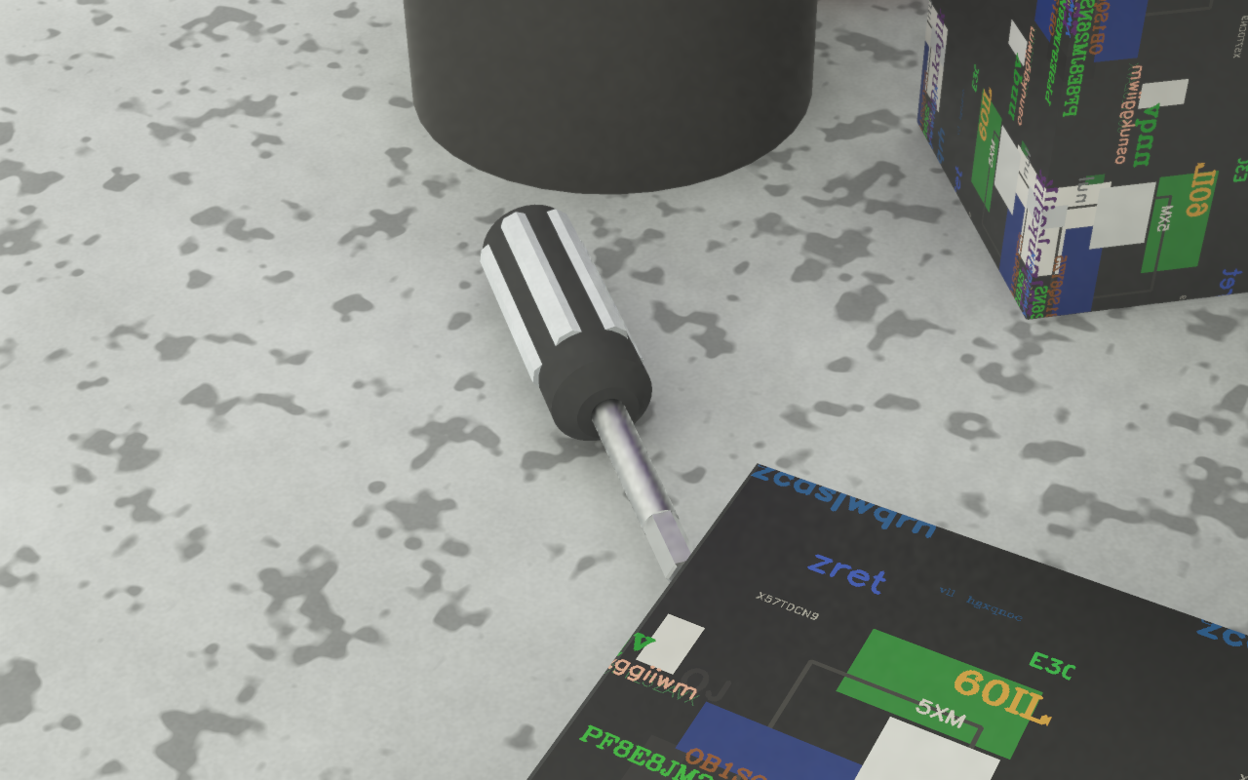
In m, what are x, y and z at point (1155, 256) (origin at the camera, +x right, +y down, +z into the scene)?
(0.084, -0.021, 0.298)

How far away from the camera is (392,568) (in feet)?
0.862

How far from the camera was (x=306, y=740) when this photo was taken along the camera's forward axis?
24.0 centimetres

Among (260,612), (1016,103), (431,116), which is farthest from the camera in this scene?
(431,116)

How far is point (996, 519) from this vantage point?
10.57 inches

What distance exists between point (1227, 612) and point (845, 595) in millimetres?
66

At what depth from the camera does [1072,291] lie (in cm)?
30.0

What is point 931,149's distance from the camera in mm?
341

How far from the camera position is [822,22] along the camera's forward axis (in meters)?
0.377

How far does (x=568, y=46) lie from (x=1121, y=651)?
5.83 inches

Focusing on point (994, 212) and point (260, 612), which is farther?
point (994, 212)

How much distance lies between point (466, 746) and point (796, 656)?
0.050m

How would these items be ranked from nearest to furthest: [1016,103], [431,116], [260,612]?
[260,612] → [1016,103] → [431,116]

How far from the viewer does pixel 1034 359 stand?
296mm

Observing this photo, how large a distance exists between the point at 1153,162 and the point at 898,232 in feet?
0.163

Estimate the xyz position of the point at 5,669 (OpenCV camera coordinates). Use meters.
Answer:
(-0.082, 0.037, 0.250)

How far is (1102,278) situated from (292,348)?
0.422 feet

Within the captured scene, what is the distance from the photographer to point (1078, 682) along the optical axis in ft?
0.683

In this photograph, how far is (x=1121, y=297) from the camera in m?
0.303

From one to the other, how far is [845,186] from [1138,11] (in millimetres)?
75

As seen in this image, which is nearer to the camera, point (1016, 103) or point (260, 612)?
point (260, 612)

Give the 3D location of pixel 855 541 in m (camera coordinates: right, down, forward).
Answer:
(0.028, 0.018, 0.225)

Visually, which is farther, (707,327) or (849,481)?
(707,327)
